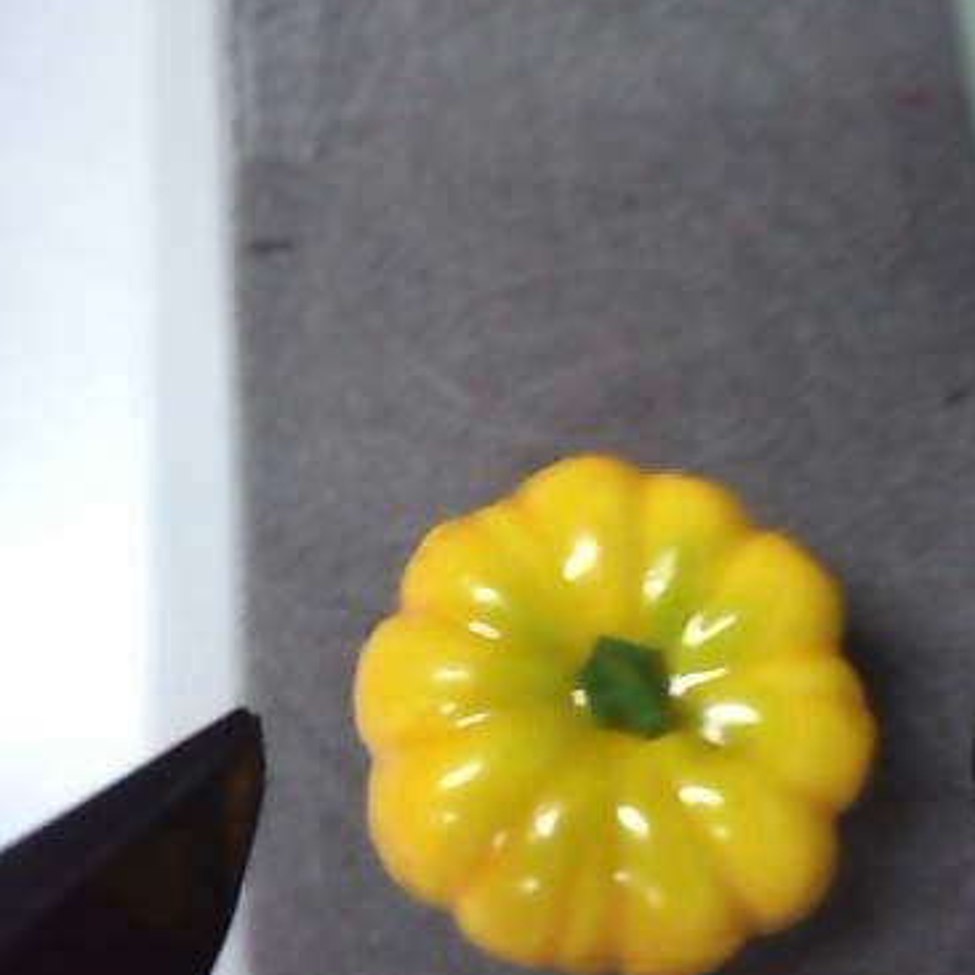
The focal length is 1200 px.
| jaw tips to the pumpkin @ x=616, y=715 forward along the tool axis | 0.030 metres |
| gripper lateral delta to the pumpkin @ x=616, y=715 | 0.001 metres to the left |
